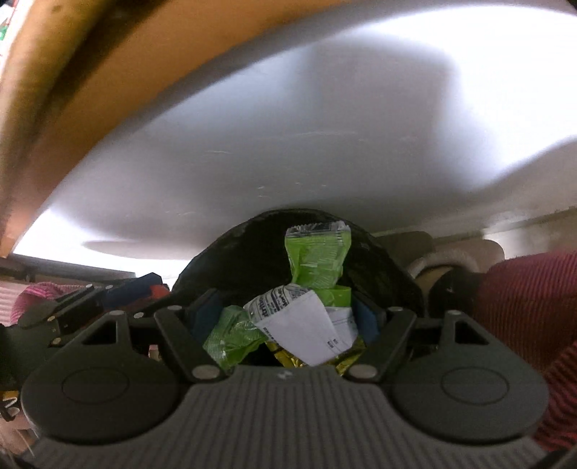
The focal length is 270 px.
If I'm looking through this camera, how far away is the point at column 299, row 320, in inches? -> That's 4.7 in.
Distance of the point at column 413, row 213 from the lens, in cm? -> Roughly 32.9 cm from the viewpoint.
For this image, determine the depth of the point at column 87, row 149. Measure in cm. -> Close to 12.0 cm.
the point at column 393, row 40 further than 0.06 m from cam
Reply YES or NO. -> YES
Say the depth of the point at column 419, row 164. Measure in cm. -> I'd estimate 20.9 cm.
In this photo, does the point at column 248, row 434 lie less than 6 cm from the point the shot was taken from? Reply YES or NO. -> YES
